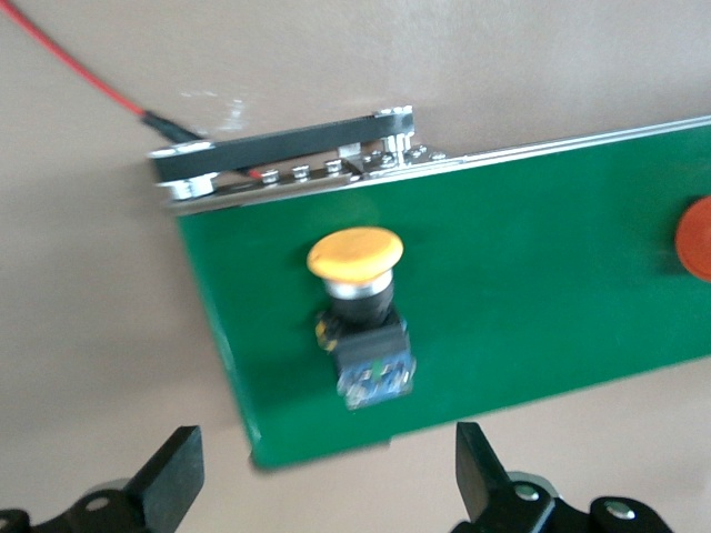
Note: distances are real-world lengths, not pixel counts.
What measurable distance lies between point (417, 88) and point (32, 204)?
0.221 metres

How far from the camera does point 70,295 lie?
252 mm

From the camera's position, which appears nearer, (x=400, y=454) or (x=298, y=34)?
(x=298, y=34)

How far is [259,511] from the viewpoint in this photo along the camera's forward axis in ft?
1.134

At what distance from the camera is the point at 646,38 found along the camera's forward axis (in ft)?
0.855

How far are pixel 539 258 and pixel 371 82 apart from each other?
0.434ft

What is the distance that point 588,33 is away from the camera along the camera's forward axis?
0.253 meters

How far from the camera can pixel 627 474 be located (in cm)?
42.1

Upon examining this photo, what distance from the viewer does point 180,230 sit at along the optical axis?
0.616 feet

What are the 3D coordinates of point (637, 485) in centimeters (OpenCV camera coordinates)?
(28.0, 21.6, 43.0)

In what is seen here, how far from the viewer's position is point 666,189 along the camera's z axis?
0.220m

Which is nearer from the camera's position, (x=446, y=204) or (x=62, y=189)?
(x=446, y=204)

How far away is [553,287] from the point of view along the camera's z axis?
0.752 feet

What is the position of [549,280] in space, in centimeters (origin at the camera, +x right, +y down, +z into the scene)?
(10.1, 0.5, 22.7)

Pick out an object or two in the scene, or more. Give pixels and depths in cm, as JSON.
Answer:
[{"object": "yellow-capped button", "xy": [358, 311], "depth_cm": 19.5}]

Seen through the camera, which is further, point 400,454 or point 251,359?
point 400,454

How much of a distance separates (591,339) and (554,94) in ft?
0.491

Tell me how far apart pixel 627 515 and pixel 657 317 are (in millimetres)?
198
